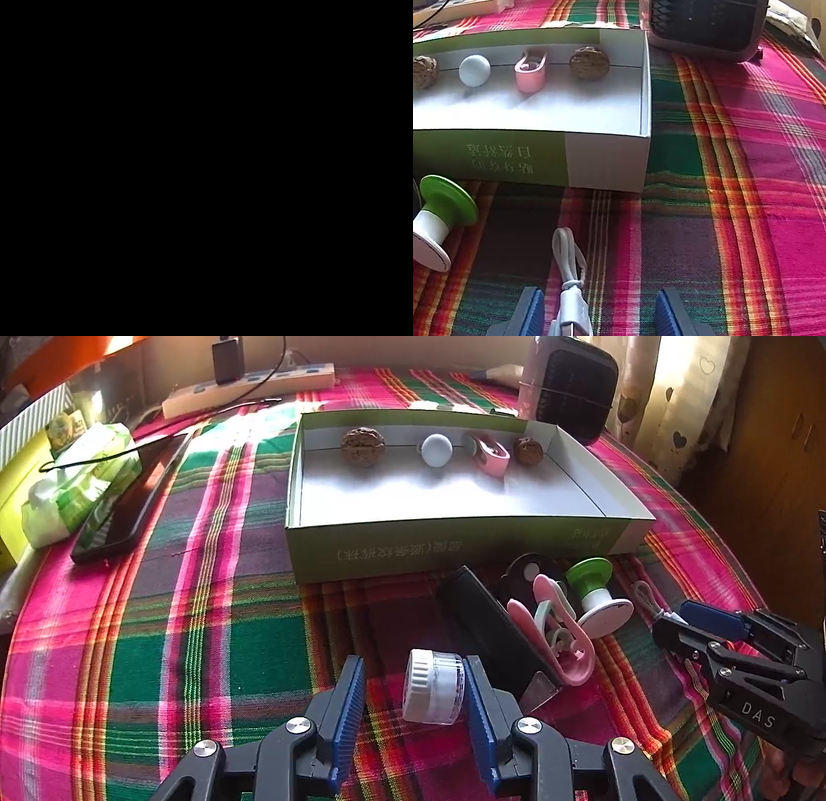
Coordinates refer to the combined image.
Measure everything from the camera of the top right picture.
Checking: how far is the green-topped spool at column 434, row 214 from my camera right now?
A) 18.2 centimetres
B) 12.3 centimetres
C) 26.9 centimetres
B
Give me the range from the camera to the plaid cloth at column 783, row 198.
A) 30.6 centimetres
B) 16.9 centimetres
B
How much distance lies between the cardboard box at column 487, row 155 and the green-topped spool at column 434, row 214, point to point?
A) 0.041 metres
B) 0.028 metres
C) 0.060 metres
A
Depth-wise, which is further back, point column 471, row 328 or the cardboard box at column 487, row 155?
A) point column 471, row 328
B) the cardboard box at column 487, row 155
B
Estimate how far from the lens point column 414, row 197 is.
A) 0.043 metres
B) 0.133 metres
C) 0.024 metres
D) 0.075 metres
B
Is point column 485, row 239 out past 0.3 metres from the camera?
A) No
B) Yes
A
